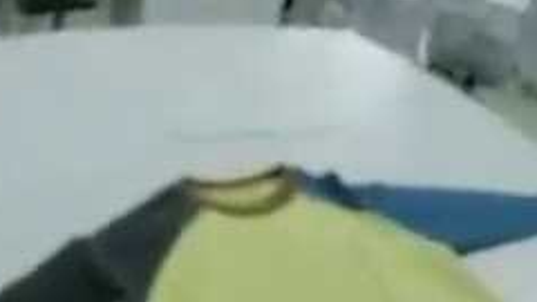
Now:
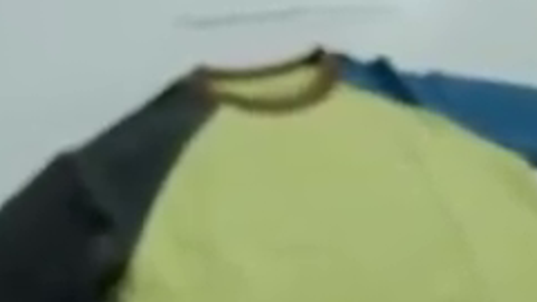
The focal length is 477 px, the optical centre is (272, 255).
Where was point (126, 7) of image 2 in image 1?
[117, 120]
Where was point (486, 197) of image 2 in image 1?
[420, 279]
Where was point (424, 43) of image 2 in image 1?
[370, 157]
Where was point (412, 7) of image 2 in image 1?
[359, 127]
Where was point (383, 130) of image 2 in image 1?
[335, 230]
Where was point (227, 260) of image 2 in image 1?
out of view
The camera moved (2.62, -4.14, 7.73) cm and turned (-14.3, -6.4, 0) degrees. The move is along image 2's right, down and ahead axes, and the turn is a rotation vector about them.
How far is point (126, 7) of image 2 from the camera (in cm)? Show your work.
Same point in image 1: (117, 120)
Lens distortion: too large to triangulate
Depth by eye ≈ 48.8 cm
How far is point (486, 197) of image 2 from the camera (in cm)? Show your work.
Same point in image 1: (420, 279)
Lens distortion: too large to triangulate
Depth by eye ≈ 34.7 cm
